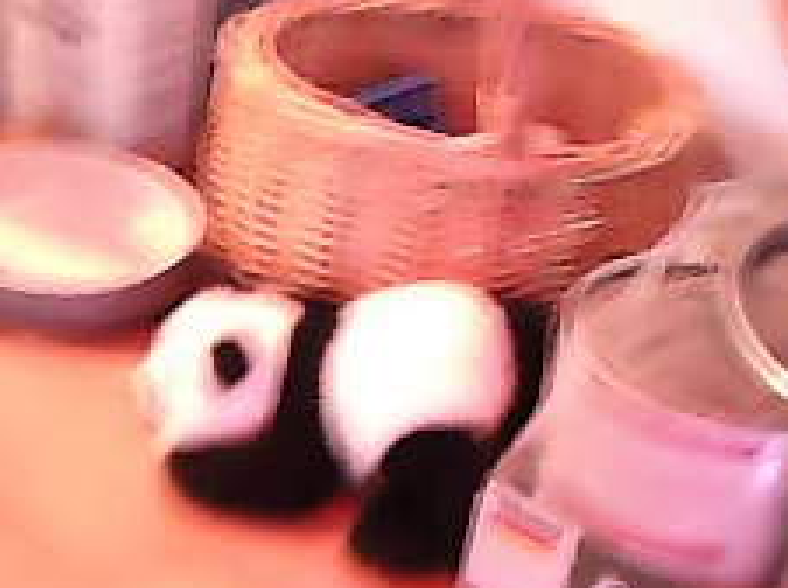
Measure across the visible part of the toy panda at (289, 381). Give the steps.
Real size ≈ 14.4 cm
Edge pixels: (157, 337), (502, 452)
Size in the image = sqrt((502 - 157)^2 + (452 - 337)^2) = 364 px
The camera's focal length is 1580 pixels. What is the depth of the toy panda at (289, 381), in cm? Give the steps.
Distance = focal length * real size / size in the image = 1580 * 14.4 / 364 = 62.5 cm
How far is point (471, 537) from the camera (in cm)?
58.8
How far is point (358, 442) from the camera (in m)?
0.612
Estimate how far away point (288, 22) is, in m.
0.722
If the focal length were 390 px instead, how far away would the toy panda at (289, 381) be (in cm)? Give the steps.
Distance = focal length * real size / size in the image = 390 * 14.4 / 364 = 15.4 cm
